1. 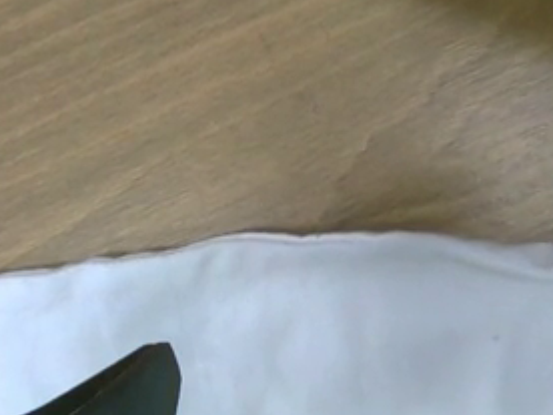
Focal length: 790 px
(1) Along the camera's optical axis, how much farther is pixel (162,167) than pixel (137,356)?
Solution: Something like 9.4 cm.
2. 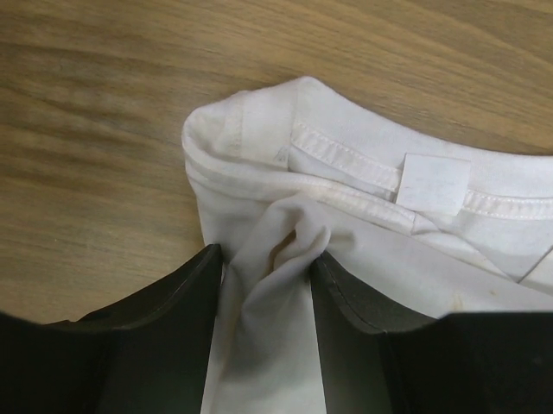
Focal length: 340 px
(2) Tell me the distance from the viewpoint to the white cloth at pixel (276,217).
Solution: Maybe 14.2 cm.
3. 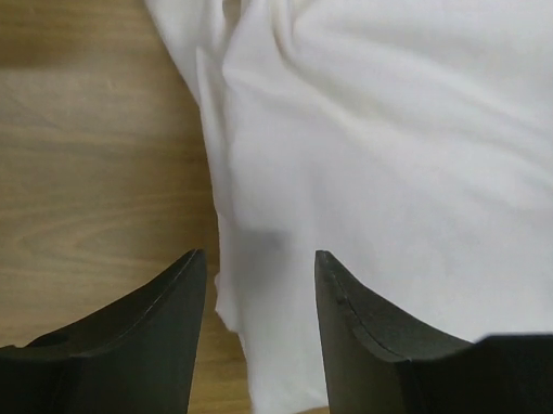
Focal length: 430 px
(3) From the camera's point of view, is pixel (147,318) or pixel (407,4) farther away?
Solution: It would be pixel (407,4).
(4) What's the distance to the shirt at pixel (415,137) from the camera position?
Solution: I'd estimate 18.0 cm.
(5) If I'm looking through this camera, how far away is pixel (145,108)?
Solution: 18.7 cm from the camera.
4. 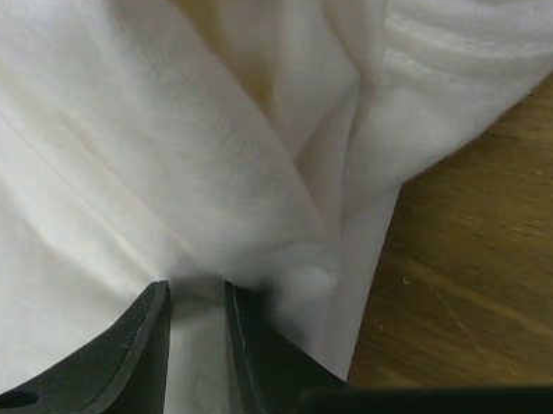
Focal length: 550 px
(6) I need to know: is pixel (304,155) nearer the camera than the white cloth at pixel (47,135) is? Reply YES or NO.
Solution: YES.
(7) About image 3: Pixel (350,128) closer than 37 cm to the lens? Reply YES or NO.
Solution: YES.
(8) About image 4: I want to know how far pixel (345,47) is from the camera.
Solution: 12.1 cm, roughly.
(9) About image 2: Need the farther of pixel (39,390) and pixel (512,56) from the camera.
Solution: Pixel (512,56) sits farther back.
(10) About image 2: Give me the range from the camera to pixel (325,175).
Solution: Somewhere near 14.6 cm.
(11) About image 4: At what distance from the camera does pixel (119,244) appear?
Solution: 16.1 cm from the camera.
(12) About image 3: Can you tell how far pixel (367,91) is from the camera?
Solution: Maybe 16.9 cm.
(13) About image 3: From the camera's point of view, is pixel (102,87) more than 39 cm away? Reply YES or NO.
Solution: NO.
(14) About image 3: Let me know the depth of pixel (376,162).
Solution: Pixel (376,162) sits about 17.8 cm away.
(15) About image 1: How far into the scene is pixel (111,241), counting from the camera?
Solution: The depth is 23.9 cm.
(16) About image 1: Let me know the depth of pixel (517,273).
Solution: Roughly 21.5 cm.
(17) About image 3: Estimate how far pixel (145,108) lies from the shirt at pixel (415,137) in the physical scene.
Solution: Just about 11.8 cm.
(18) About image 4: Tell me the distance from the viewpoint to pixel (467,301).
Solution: It's 12.7 cm away.
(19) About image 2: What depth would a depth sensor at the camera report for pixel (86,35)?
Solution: It's roughly 13.2 cm from the lens.
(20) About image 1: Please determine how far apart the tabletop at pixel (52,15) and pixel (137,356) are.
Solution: Around 13.5 cm, point to point.
